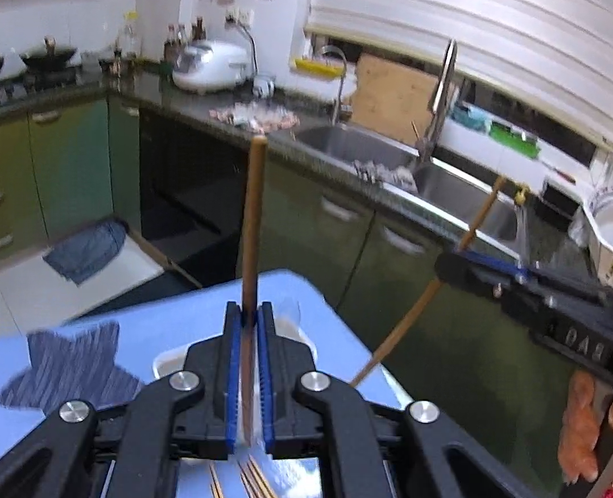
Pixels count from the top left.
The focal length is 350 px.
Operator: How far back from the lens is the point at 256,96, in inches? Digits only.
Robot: 54.0
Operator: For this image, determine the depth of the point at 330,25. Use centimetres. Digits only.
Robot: 129.2
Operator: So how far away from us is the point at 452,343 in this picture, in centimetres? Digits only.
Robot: 86.2
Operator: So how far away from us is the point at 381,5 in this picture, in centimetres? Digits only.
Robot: 114.2
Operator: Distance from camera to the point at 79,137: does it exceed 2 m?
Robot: No.
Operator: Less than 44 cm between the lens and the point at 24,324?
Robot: No.
